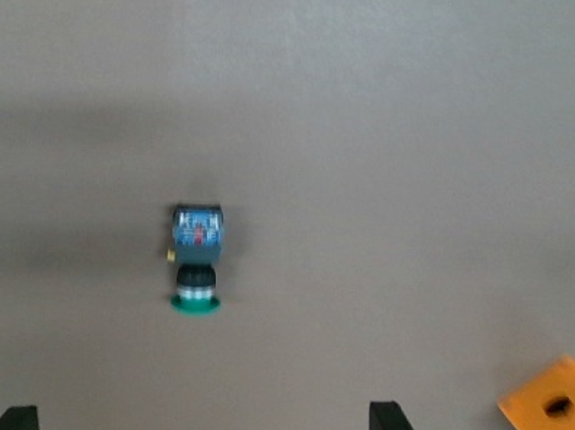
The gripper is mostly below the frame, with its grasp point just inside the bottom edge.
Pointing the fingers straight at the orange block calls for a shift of 26 cm right and 13 cm down.
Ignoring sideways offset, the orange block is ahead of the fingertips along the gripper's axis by 23 cm.
